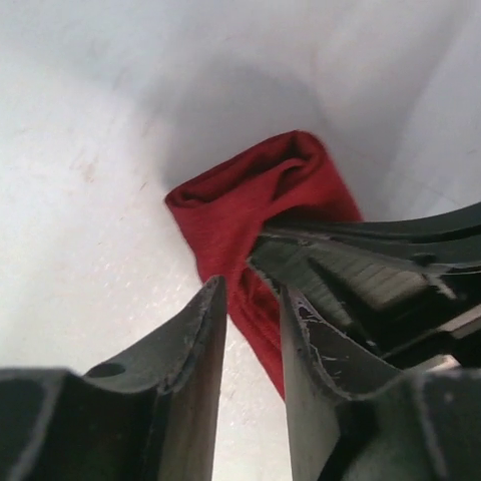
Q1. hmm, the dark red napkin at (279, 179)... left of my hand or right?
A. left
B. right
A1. B

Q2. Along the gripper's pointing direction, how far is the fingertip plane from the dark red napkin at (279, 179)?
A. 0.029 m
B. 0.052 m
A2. B

